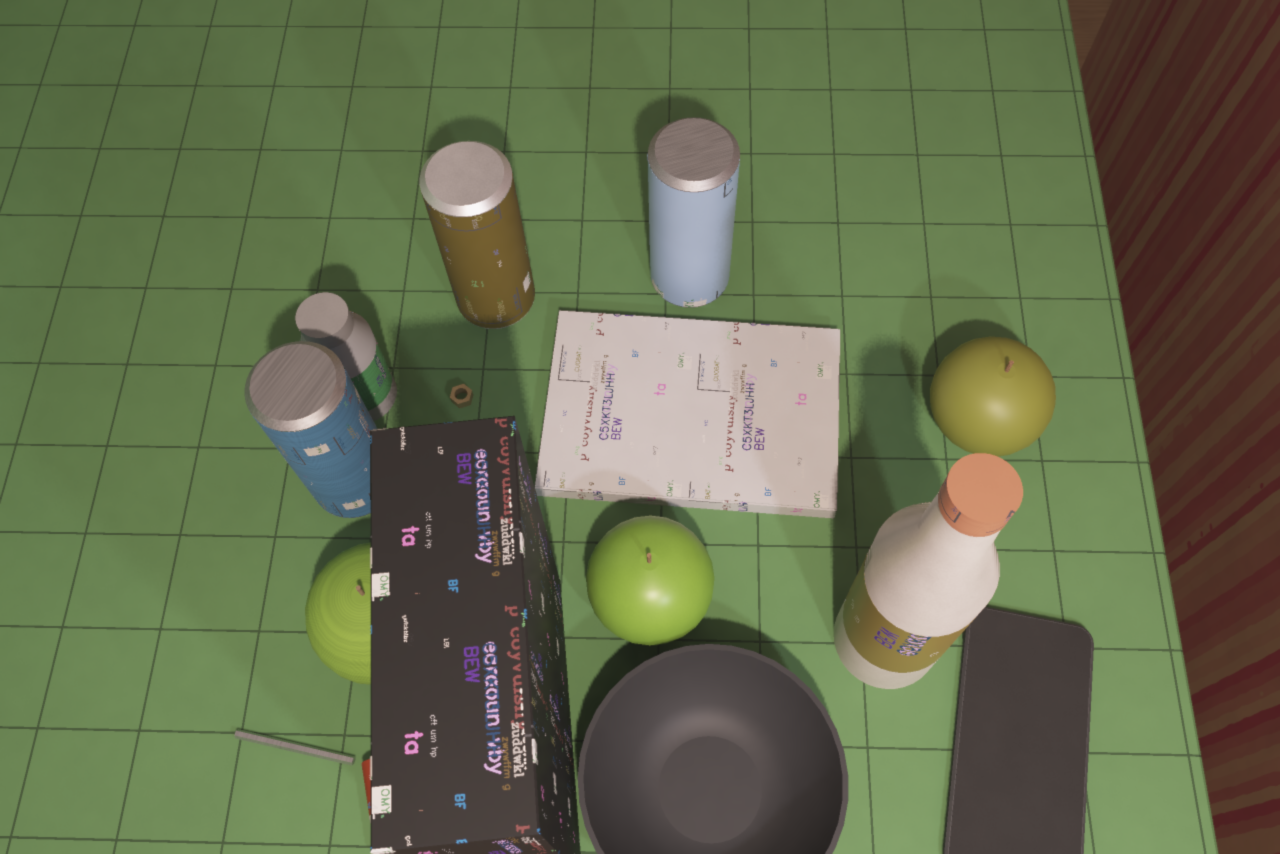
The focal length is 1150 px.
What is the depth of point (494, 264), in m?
0.69
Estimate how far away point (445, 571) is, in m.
0.45
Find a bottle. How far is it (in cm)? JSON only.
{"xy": [351, 347], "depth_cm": 66.6}
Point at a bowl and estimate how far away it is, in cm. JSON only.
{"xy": [712, 760], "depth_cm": 63.6}
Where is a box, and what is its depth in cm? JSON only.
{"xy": [465, 649], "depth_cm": 43.6}
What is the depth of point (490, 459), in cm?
46.9
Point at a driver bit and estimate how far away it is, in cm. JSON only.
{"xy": [294, 747], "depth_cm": 64.3}
